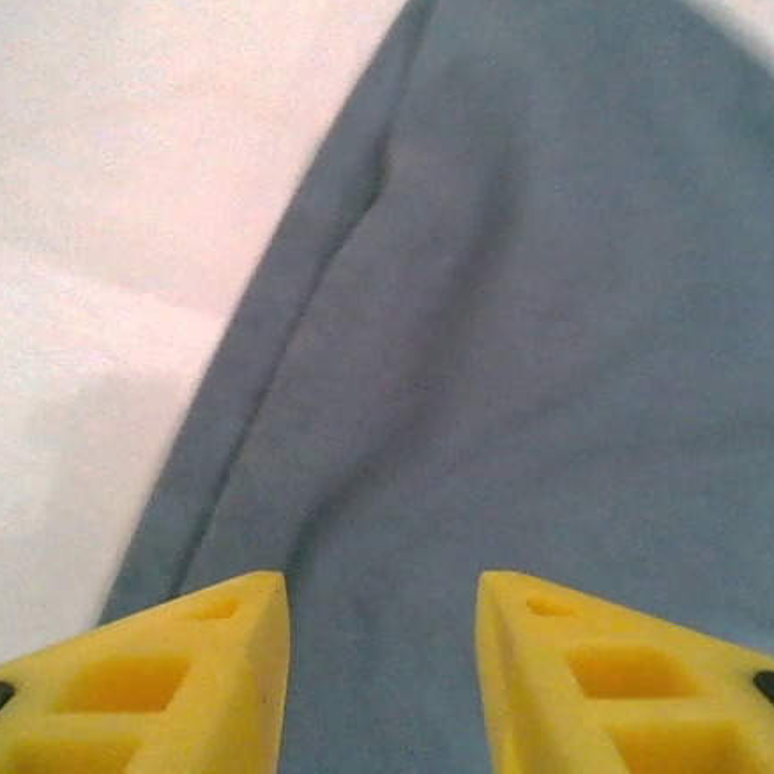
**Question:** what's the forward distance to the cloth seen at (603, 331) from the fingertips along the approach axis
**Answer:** ~11.6 cm.

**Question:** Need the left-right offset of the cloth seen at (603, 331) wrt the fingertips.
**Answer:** Right: 6.5 cm.

